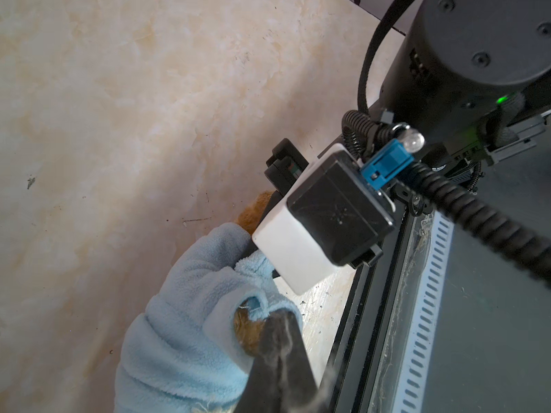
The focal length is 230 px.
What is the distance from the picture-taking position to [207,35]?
37.1 cm

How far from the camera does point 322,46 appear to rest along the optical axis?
416 mm

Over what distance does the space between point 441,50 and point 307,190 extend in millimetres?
78

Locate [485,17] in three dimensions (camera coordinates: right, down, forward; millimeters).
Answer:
(86, -73, 90)

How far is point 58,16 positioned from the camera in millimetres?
327

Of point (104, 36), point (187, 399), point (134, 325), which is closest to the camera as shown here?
point (187, 399)

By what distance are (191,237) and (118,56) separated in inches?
10.78

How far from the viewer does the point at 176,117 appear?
32.7cm

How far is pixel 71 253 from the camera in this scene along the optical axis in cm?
26.5

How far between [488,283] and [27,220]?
24.83 inches

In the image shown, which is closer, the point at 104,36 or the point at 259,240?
the point at 259,240

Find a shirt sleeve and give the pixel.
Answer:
(230, 314)

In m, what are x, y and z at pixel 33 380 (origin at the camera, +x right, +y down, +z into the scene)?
(-0.237, 0.159, 0.235)

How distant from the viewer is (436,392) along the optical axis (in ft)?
1.009

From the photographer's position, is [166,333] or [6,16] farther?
[6,16]

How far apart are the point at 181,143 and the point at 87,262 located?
172mm

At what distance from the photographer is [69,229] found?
0.270m

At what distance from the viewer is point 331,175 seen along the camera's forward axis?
3.64 inches
